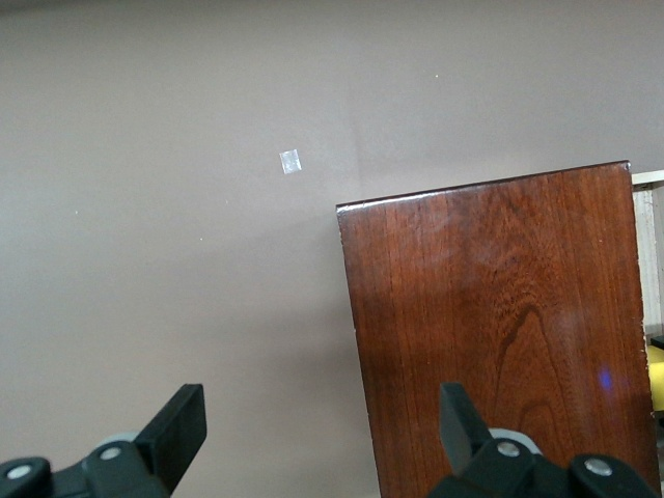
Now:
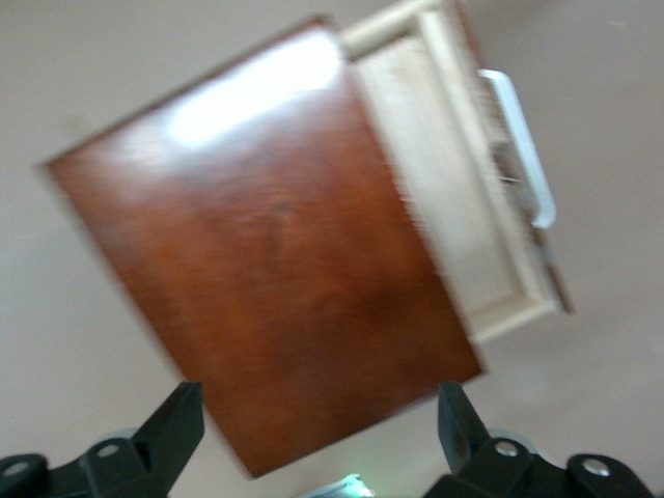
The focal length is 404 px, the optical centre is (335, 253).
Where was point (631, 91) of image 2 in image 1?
out of view
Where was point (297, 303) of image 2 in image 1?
[512, 400]
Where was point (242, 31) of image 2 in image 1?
[467, 129]
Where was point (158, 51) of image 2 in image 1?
[389, 122]
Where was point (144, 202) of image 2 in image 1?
[414, 265]
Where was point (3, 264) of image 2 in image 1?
[172, 256]
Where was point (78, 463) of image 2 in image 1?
on the gripper
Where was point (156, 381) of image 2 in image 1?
[260, 414]
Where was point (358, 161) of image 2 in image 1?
[615, 291]
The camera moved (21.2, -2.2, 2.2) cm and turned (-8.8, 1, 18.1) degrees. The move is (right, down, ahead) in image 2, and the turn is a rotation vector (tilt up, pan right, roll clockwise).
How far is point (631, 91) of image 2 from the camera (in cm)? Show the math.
Match in image 1: out of view, so can't triangulate
Depth ≈ 52.9 cm
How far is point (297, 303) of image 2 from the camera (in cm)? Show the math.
Match in image 1: (512, 400)
Lens distortion: small
With the camera's turn undone = (512, 400) rotated by (8.8, -1, -18.1) degrees = (524, 275)
Disparity in x = 524 - 297 = 227 px
Pixels from centre = 524 - 335 = 189 px
Depth = (focal length × move right - pixels from centre × move ahead) / disparity = (404 × 21.2 - 189 × 2.2) / 227 = (8564.8 - 415.8) / 227 = 8149 / 227 = 35.9 cm
